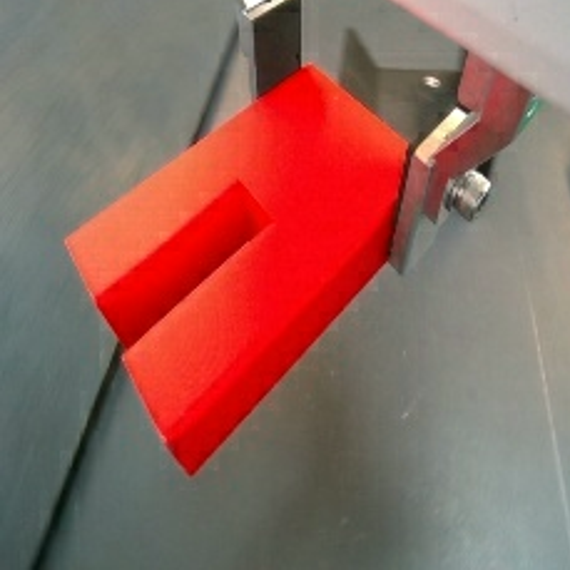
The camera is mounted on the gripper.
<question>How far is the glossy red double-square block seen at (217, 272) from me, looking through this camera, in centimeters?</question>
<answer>The glossy red double-square block seen at (217, 272) is at a depth of 11.9 centimeters.</answer>
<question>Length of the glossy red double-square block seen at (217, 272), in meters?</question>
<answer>The estimate for the length of the glossy red double-square block seen at (217, 272) is 0.107 meters.</answer>
